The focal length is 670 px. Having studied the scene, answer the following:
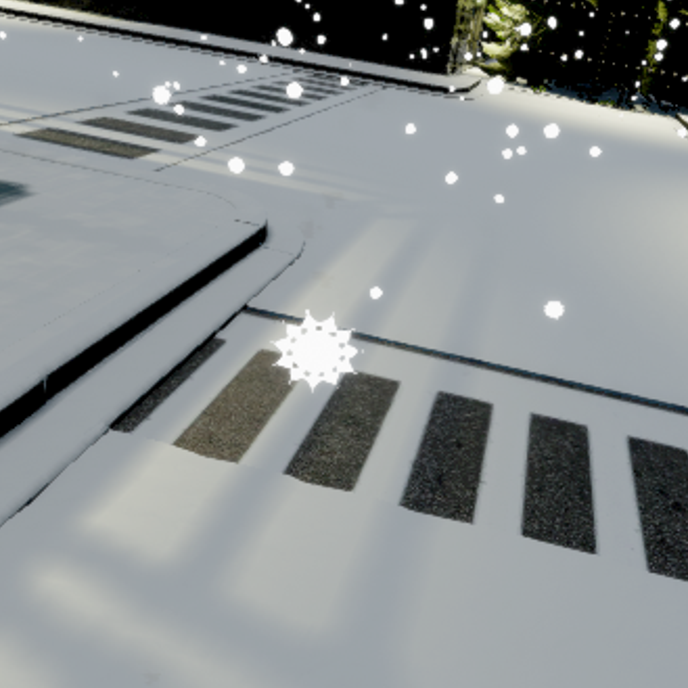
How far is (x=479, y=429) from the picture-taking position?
455 cm

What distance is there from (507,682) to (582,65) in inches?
1075

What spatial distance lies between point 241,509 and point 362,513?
648 millimetres

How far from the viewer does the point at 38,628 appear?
287 cm

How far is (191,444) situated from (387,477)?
3.94 ft

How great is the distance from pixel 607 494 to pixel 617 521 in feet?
0.81

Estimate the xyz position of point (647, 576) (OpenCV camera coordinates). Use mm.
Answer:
(1626, 1239, 3417)

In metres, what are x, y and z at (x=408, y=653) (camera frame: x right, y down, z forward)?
(0.29, 1.35, 2.87)

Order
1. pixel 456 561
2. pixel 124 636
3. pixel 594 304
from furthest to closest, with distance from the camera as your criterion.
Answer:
pixel 594 304, pixel 456 561, pixel 124 636

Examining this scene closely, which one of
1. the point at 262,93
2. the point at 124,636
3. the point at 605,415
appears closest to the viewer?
the point at 124,636

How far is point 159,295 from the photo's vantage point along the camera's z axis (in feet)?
17.1

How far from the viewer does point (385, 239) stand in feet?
25.9

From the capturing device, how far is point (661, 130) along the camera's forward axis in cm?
2104

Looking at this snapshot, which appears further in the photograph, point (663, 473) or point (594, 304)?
point (594, 304)

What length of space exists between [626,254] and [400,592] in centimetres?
684

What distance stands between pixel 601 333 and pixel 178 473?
4191 millimetres

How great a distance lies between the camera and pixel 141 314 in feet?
16.4

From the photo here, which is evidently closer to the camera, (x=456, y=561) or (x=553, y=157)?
(x=456, y=561)

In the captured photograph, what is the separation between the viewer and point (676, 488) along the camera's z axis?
417 centimetres

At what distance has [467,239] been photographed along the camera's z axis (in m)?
8.28

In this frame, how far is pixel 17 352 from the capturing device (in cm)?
420

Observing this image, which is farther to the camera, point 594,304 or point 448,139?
point 448,139

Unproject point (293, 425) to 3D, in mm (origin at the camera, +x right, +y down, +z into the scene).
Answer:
(-307, 534, 4381)
